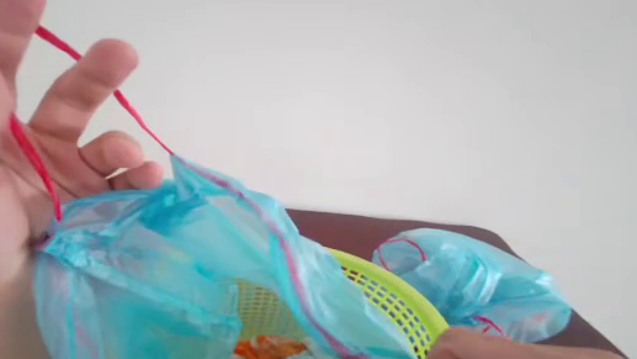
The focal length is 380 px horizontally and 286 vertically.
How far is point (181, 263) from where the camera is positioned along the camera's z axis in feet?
0.773

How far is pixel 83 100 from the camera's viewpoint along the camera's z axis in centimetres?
17.1

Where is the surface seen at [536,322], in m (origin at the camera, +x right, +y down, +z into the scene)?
(0.276, 0.242, 0.500)

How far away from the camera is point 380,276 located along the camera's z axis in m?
0.355

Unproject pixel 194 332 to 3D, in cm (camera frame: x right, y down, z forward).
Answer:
(-8.8, 14.4, 24.6)

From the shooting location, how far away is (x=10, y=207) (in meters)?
0.147

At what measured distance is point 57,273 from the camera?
0.497 ft

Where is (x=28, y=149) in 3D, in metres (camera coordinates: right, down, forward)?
(-0.128, -0.019, 0.158)

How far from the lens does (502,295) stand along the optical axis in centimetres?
44.9

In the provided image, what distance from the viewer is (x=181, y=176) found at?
0.194 meters

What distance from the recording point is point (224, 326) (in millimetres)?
267

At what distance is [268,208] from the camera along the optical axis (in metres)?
0.190
